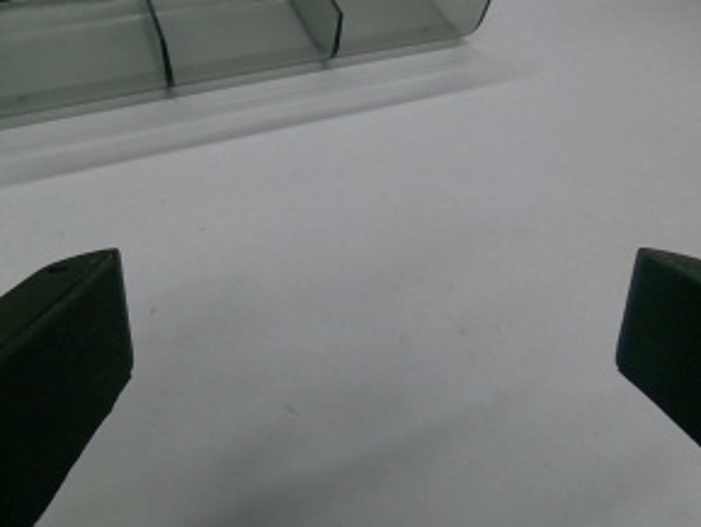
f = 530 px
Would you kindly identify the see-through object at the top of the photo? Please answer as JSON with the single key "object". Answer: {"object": "clear compartment box"}
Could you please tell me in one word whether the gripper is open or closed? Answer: Open
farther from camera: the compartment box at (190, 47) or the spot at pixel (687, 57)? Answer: the spot at pixel (687, 57)
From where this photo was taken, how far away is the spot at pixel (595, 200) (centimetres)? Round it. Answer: 19 centimetres
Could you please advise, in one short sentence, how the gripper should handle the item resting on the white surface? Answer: Please grip it gently by a wall or divider and keep it level, as the clear material could crack or scratch.
